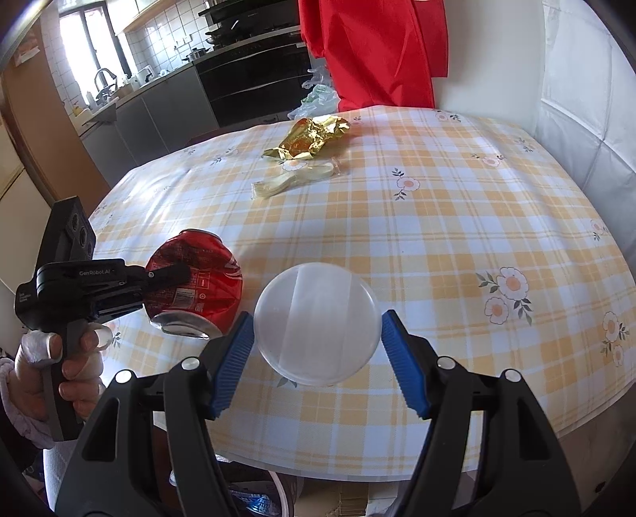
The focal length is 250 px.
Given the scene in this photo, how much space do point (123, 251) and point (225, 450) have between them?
1.188 ft

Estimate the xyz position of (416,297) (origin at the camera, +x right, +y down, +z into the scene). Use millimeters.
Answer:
(84, 37, 197)

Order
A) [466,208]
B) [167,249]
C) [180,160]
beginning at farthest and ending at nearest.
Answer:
[180,160], [466,208], [167,249]

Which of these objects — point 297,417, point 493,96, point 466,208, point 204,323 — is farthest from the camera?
point 493,96

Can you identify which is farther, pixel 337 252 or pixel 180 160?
pixel 180 160

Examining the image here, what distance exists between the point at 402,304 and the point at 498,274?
4.16 inches

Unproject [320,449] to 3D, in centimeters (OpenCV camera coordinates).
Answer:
(0.2, 14.0, 13.5)

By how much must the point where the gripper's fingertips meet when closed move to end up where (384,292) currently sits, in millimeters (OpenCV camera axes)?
(56, -4, 77)

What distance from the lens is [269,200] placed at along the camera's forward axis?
1.039 feet

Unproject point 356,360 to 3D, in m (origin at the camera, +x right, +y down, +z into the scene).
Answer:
(0.018, 0.052, 0.111)

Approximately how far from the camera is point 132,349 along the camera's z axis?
0.208 metres

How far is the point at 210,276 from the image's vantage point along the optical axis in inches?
8.41

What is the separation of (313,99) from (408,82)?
2.657 feet

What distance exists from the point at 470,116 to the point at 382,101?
7.90 inches

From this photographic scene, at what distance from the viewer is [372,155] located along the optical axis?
34.4 cm

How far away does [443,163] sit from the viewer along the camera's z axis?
30.6 cm

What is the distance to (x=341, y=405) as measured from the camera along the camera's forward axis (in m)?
0.155

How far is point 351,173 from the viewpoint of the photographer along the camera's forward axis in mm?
321

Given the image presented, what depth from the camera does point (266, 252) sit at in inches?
10.21

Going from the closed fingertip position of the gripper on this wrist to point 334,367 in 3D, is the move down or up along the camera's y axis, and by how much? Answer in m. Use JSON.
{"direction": "down", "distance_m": 0.019}

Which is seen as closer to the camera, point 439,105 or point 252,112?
point 439,105

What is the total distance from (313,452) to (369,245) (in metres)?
0.194

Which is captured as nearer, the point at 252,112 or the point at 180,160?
the point at 180,160

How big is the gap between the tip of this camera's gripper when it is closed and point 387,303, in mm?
91

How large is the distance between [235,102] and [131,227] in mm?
1779

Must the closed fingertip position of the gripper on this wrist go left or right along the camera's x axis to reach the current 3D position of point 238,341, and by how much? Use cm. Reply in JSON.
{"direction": "left", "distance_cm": 3.6}

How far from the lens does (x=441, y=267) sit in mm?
209
